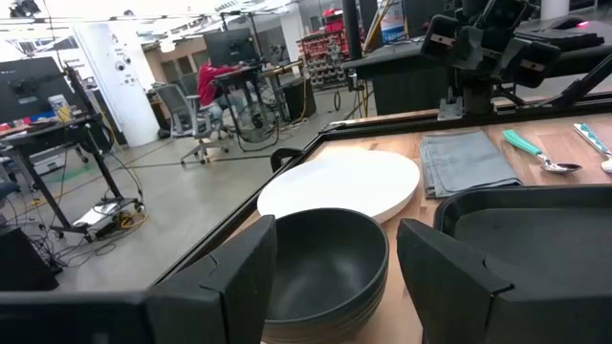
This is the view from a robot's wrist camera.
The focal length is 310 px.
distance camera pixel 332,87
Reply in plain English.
Somewhere near 438 cm.
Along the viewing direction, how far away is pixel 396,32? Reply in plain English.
Roughly 120 cm.
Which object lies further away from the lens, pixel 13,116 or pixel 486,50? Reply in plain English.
Pixel 13,116, by depth.
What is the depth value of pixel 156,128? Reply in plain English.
Its depth is about 475 cm.
